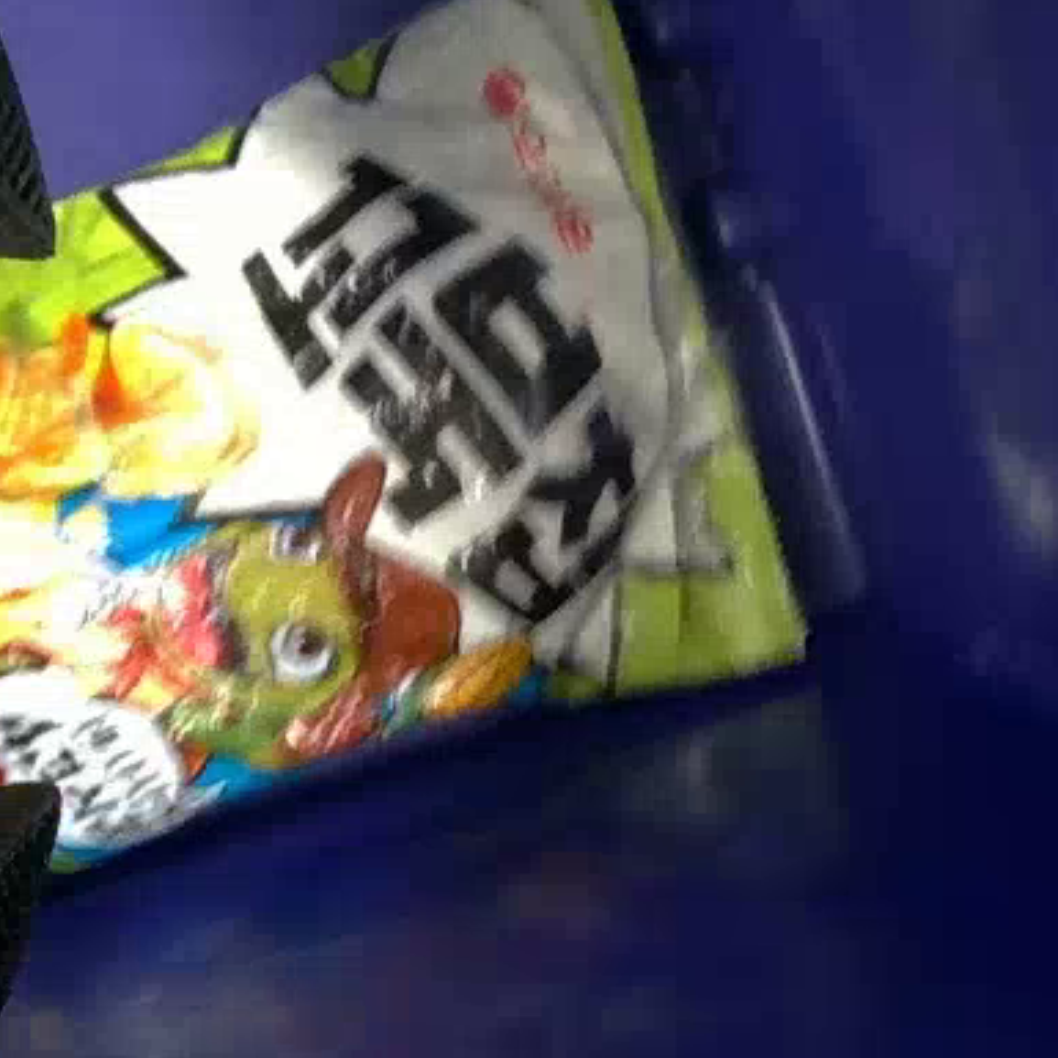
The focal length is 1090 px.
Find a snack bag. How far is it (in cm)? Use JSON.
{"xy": [391, 413], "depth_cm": 22.0}
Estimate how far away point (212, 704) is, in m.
0.22
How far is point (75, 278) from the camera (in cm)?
23.3
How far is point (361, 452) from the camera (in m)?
0.22
